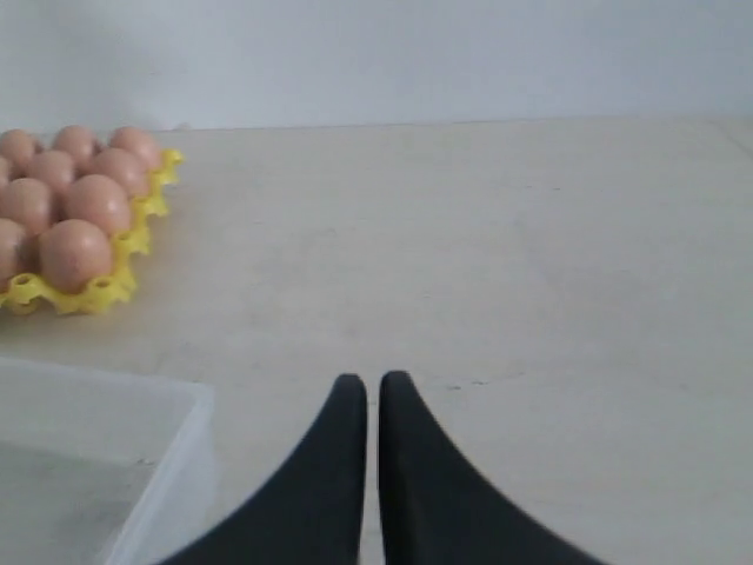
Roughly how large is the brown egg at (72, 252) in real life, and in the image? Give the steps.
Actual size ≈ 4.2 cm
Edges: (55, 225), (89, 280)
Size in pixels = sqrt((89 - 55)^2 + (280 - 225)^2) = 65 px
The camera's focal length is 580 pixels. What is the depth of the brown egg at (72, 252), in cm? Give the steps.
Depth = focal length * actual size / size in pixels = 580 * 4.2 / 65 = 37.5 cm
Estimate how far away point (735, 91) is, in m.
0.65
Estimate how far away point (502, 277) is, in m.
0.43
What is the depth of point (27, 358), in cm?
37.7
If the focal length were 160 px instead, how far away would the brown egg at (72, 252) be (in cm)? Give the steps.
Depth = focal length * actual size / size in pixels = 160 * 4.2 / 65 = 10.3 cm
